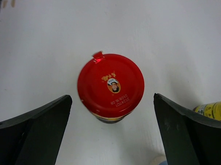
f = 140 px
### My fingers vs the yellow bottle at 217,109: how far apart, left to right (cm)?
Just about 14.9 centimeters right.

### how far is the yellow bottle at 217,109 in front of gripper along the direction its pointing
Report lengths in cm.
Approximately 1.4 centimeters.

